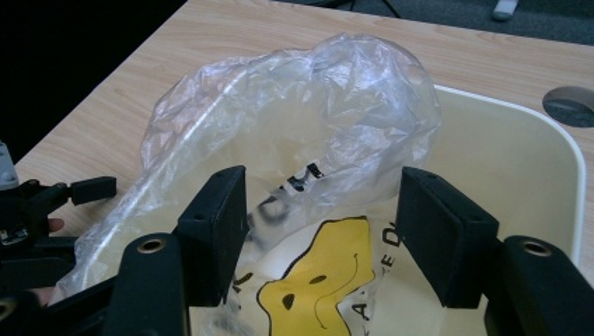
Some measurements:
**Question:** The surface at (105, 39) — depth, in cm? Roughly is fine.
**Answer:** 94 cm

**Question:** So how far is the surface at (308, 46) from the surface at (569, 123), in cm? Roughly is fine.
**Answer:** 28 cm

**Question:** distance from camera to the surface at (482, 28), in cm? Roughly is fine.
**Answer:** 123 cm

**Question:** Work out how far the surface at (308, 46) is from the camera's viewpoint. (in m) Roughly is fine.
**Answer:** 0.39 m

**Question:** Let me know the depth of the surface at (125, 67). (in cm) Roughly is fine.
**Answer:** 45 cm

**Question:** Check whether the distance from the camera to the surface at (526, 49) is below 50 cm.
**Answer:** Yes

